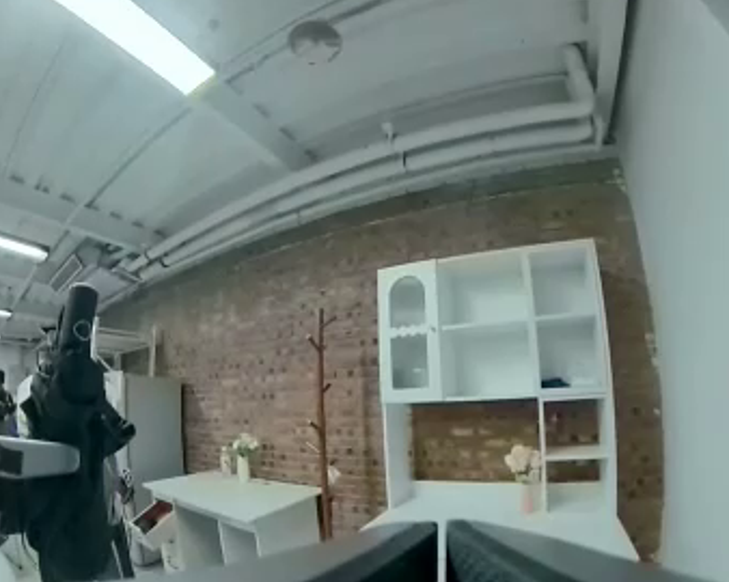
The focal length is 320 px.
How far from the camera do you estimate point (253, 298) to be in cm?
257.9

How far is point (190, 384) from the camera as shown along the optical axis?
2.76 metres

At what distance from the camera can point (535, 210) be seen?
1677 mm

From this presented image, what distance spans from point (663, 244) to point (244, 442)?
2635mm

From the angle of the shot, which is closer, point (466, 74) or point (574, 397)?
point (574, 397)

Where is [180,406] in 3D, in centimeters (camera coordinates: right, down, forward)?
(-165.9, 93.0, 267.2)

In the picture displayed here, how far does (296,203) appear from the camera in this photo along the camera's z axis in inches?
87.01

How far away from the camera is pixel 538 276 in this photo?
1484 millimetres

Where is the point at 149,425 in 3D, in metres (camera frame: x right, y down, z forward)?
(-1.800, 0.994, 2.385)

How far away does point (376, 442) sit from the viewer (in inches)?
68.79

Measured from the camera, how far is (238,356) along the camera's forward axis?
250.4cm

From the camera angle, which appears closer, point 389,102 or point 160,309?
point 389,102

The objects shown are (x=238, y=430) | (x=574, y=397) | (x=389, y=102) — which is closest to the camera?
(x=574, y=397)

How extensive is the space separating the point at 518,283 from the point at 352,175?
1.15m

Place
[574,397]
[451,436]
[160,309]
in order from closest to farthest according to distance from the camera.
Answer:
[574,397] → [451,436] → [160,309]

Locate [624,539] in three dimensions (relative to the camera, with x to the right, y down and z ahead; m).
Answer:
(0.822, 0.787, 0.637)

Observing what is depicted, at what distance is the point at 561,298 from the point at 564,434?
2.220 ft

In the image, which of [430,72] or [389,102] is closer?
[430,72]

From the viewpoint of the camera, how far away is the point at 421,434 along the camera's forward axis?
1624 mm

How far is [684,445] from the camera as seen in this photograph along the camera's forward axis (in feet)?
2.67

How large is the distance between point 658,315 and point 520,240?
0.82 metres

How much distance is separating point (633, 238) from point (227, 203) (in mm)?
3038

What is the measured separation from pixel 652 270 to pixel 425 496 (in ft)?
5.33
